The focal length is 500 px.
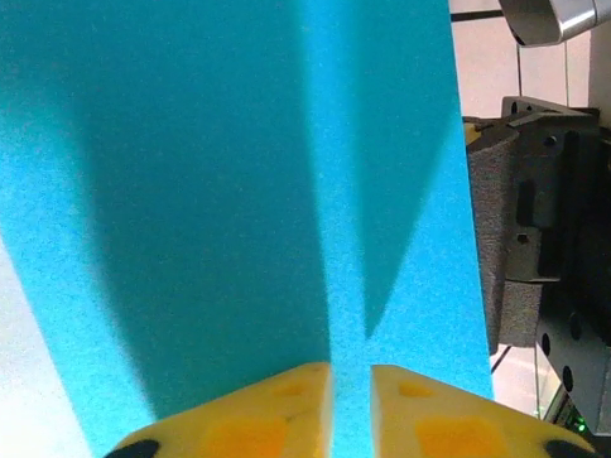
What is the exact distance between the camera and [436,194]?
95 mm

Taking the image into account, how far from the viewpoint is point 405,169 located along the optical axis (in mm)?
92

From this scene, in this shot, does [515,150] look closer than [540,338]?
Yes

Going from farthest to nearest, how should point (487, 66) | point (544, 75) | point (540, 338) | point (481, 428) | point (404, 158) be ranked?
point (544, 75), point (487, 66), point (540, 338), point (404, 158), point (481, 428)

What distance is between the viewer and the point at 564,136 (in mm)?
117

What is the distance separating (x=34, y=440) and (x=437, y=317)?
0.088 metres

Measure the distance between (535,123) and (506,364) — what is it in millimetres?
234

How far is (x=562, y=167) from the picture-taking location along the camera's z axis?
0.394 ft

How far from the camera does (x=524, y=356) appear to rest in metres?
0.334

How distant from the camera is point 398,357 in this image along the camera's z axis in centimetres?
10.2

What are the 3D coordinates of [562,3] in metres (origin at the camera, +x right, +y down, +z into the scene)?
(0.063, -0.056, 0.116)

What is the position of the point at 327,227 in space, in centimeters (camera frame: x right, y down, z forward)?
(0.4, 0.0, 9.3)

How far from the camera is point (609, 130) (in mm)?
129

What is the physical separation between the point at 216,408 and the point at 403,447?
2.8cm

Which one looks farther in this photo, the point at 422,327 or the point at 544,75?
the point at 544,75

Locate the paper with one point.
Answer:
(193, 128)

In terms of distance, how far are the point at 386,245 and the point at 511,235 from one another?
0.156 feet

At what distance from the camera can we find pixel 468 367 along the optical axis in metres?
0.105
